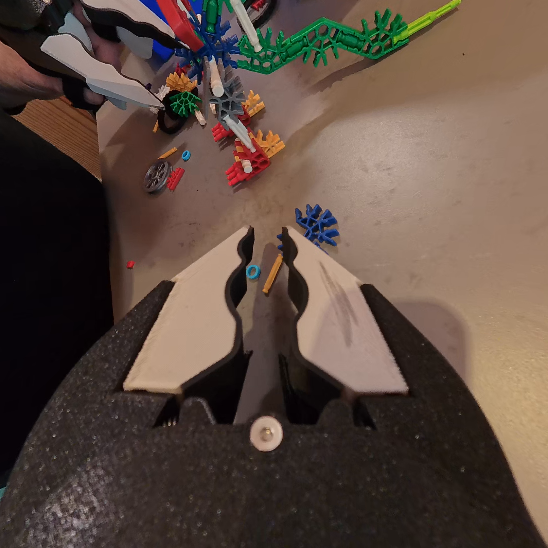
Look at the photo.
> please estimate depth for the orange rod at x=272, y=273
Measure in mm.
167 mm
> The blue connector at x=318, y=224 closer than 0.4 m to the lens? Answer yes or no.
yes
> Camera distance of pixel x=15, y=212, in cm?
20.9 cm
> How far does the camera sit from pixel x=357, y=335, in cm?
7.8 cm
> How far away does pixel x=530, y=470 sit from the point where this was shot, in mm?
98 mm
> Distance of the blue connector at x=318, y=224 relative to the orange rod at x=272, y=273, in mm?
40 mm
